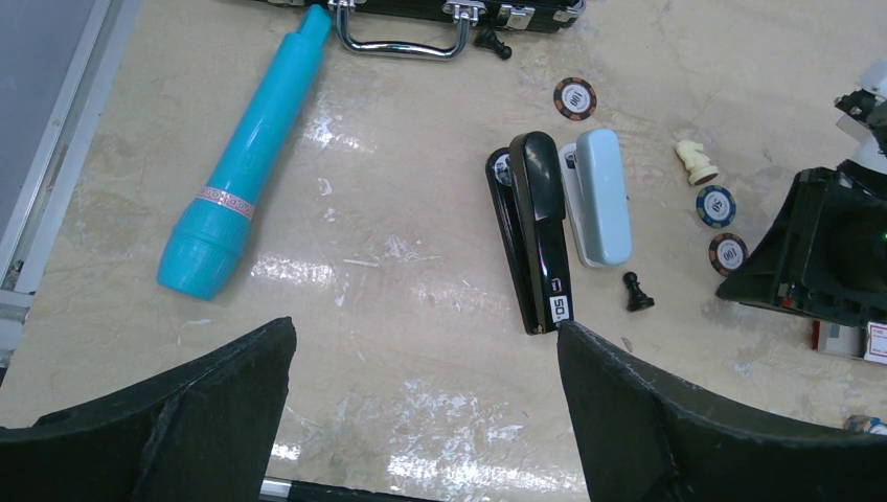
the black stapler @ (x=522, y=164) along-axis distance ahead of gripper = 6.7 in
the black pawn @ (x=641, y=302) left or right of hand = Right
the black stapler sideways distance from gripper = 2.3 in right
